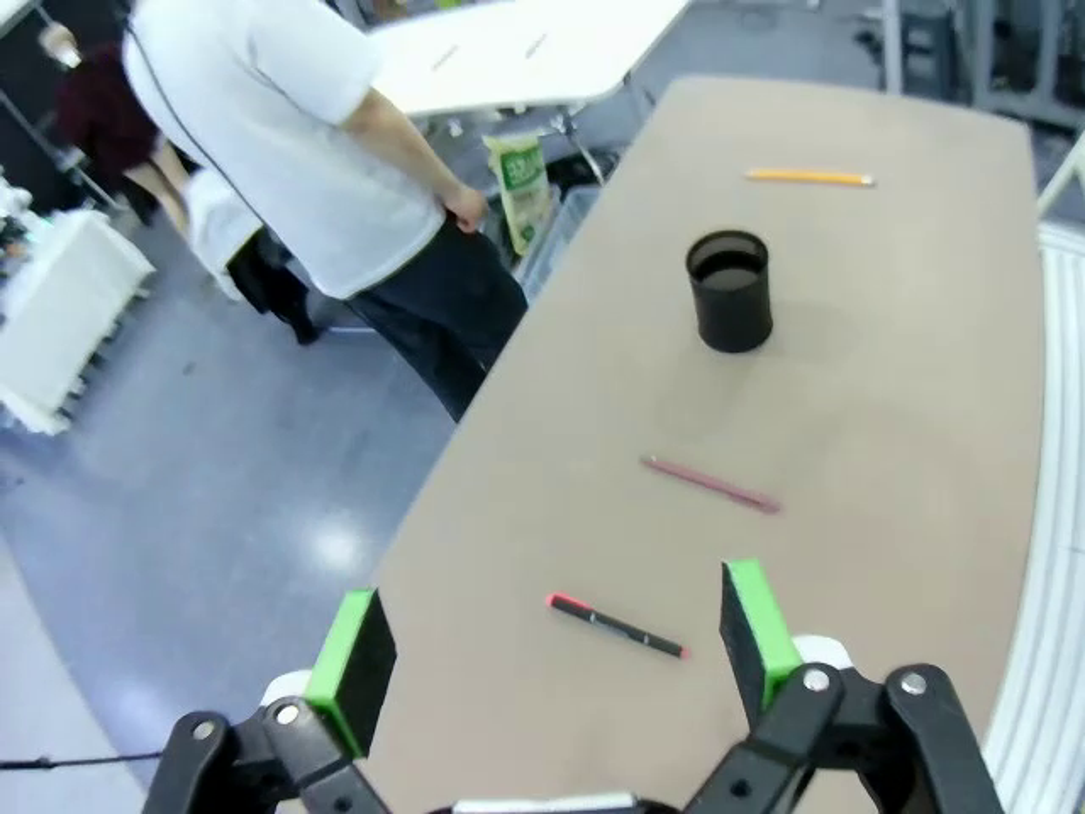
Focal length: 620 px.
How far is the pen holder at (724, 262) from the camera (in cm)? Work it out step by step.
Physical span ≈ 12.4 cm
Opposite edges: (725, 231), (733, 351)
Span in the image = sqrt((733 - 725)^2 + (351 - 231)^2) = 120 px
Depth = focal length * physical span / span in the image = 620 * 12.4 / 120 = 64.1 cm
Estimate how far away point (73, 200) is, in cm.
440.6
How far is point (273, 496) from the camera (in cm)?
205.0
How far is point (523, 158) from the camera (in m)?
1.921
